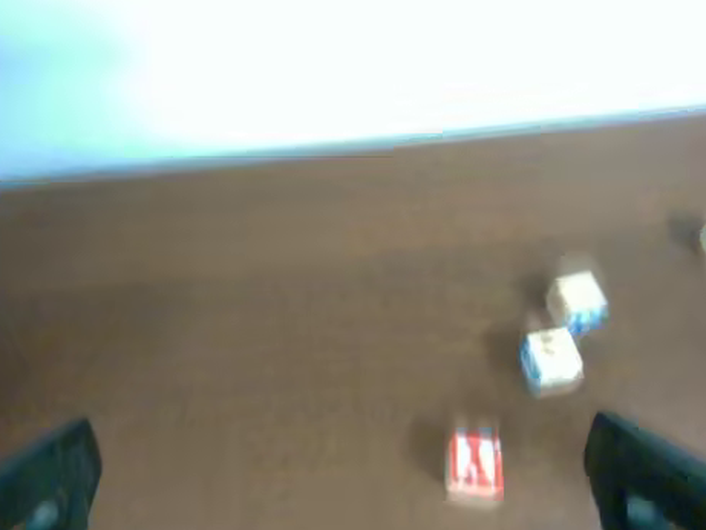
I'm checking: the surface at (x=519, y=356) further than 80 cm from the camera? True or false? false
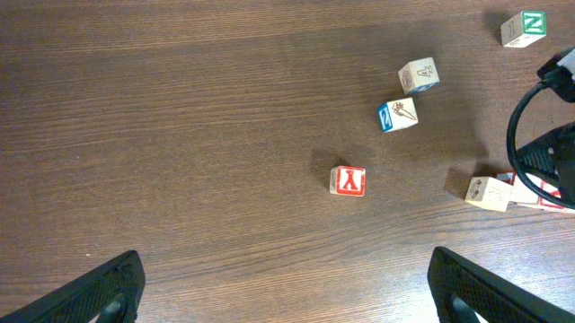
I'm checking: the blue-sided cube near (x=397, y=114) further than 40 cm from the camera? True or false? false
